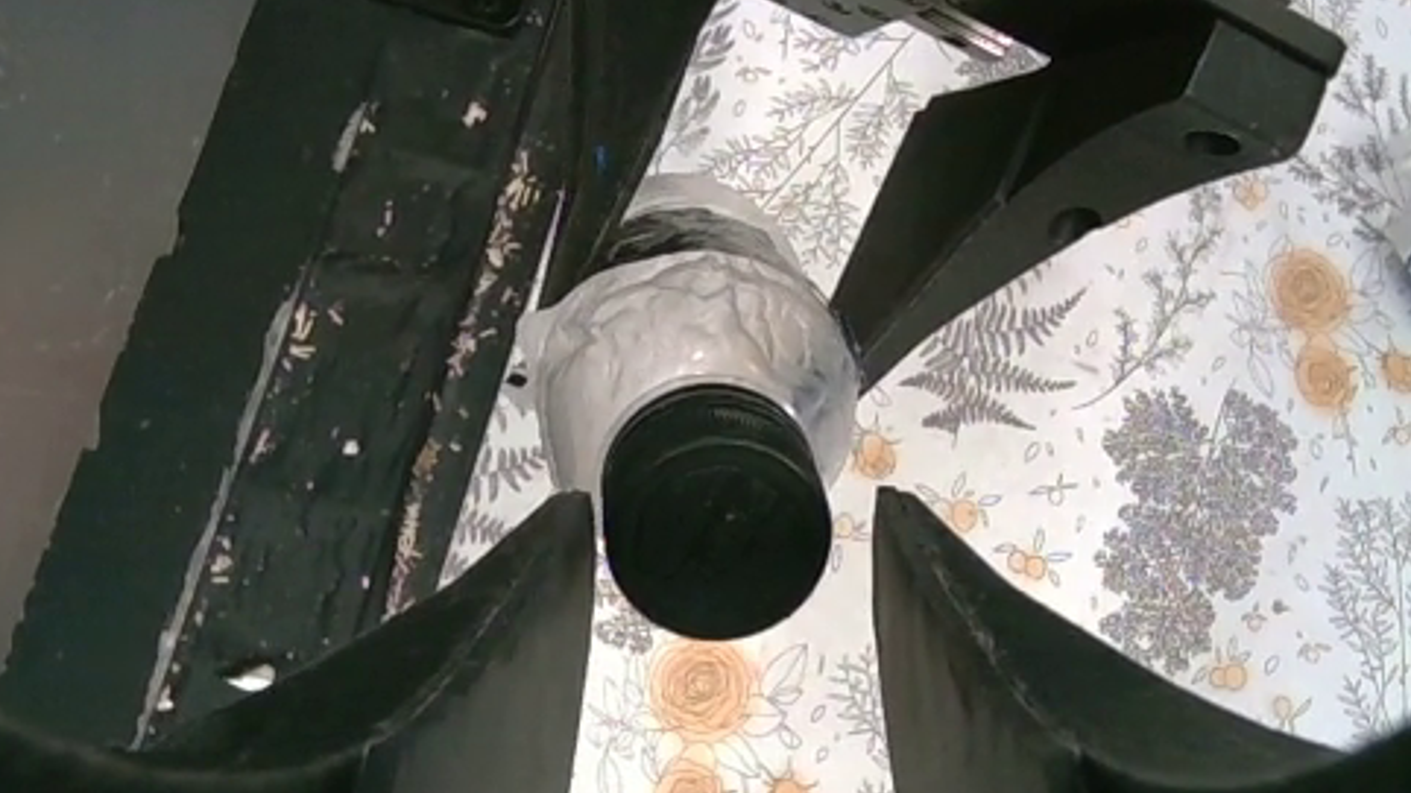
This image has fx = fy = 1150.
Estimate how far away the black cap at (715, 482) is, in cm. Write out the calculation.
Actual size ≈ 3.4 cm
Opposite edges: (715, 387), (715, 639)
Size in pixels = 639 − 387 = 252 px
Depth = focal length × actual size / size in pixels = 1150 × 3.4 / 252 = 15.5 cm
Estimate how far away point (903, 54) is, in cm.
52.2
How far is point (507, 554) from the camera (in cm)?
11.8
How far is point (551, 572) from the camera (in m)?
0.118
